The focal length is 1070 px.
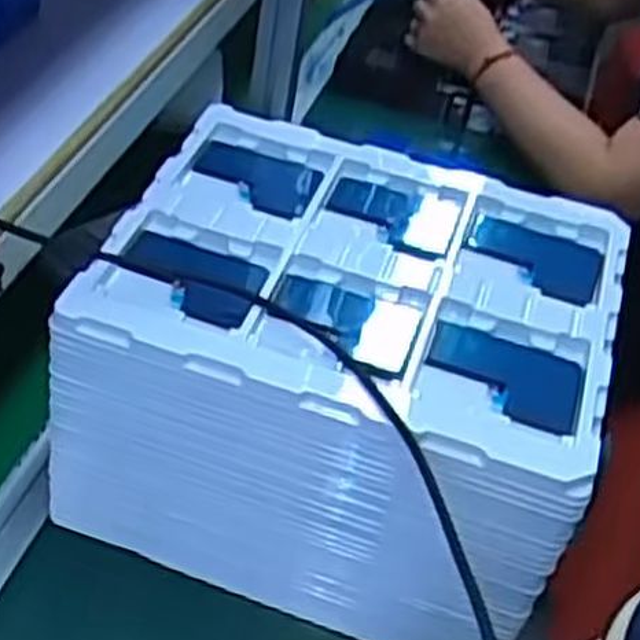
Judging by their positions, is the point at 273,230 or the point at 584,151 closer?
the point at 273,230

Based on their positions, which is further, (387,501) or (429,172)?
(429,172)

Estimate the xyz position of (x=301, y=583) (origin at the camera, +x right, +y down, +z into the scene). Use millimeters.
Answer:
(-12, 170, 690)

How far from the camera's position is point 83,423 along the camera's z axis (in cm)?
66.3

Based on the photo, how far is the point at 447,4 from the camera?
1243 millimetres

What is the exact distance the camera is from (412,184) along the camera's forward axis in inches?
30.64

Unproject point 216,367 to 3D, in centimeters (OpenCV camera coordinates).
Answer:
(-5.9, 2.7, 61.0)

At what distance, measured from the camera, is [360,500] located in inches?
25.09

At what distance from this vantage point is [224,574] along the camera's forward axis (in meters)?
0.705

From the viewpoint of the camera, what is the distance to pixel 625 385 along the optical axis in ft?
4.311

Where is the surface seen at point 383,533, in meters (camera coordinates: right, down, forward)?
(0.038, 0.128, 0.646)

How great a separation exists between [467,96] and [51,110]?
1.557ft

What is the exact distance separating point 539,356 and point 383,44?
69.9 cm

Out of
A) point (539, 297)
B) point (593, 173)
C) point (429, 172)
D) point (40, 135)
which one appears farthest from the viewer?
point (40, 135)

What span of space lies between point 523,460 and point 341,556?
0.143 m

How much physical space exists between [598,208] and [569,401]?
0.185 m

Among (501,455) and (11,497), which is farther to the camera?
(11,497)

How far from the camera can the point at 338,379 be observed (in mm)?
611

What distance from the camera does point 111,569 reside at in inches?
28.54

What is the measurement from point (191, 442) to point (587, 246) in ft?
1.016

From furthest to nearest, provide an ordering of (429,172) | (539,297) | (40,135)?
(40,135)
(429,172)
(539,297)

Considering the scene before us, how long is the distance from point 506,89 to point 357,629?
2.263ft

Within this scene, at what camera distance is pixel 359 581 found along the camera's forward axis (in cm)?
67.5
